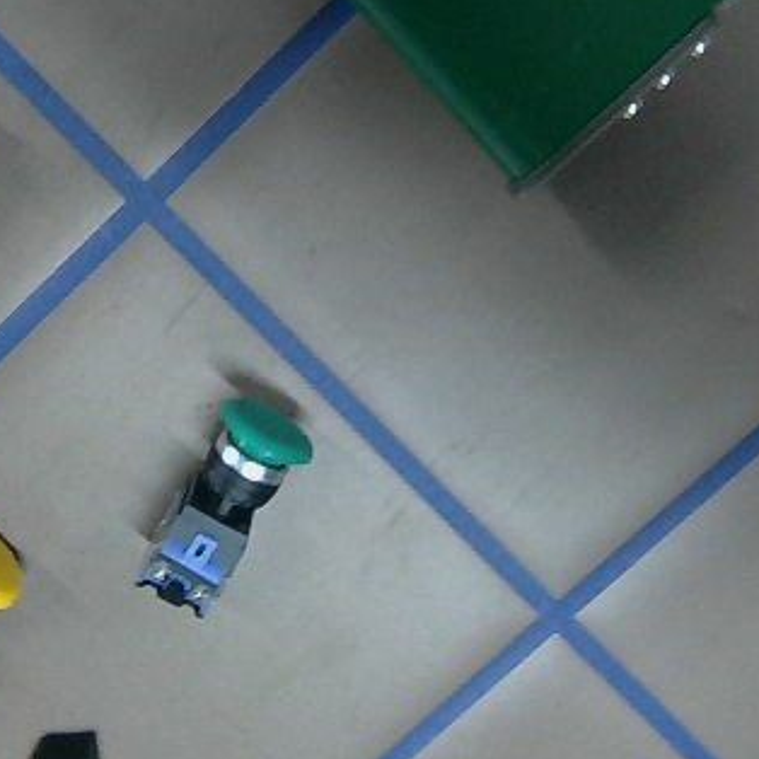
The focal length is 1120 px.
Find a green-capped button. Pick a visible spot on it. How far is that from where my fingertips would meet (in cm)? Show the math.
Where the fingertips would meet: pixel (448, 744), depth ≈ 16.0 cm
Green-capped button: pixel (267, 433), depth ≈ 40.4 cm
Forward = object depth − fingertip depth = 40.4 − 16.0 = 24.4 cm
Right of the fingertips ≈ -4.7 cm
Down from the fingertips ≈ -2.4 cm
Distance = √(forward² + right² + down²) = √(24.4² + (-4.7)² + (-2.4)²) = 25.0 cm
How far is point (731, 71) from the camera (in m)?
0.42
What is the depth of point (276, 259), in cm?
42.8
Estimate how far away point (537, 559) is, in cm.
46.2
